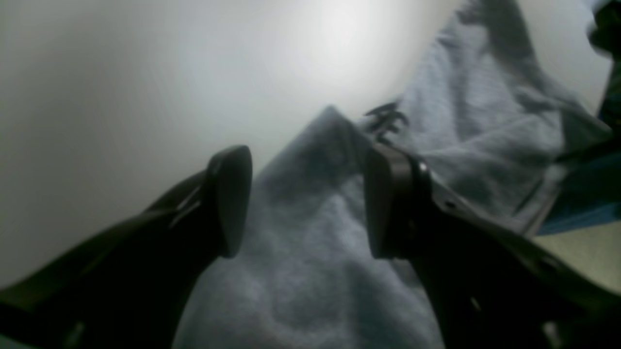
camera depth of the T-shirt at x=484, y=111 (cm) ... 23.9
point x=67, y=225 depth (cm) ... 17.7
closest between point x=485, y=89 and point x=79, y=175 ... point x=79, y=175
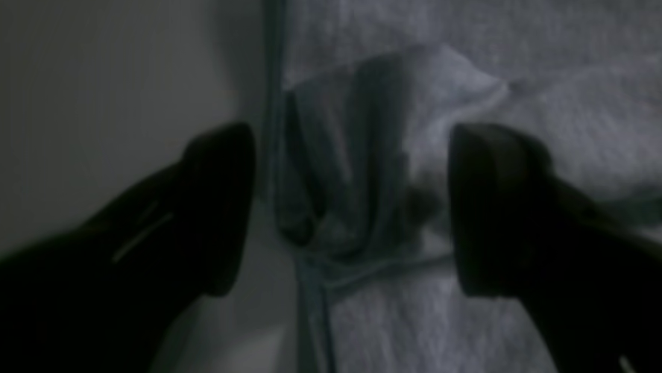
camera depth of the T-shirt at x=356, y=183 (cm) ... 12.2
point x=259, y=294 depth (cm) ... 14.2
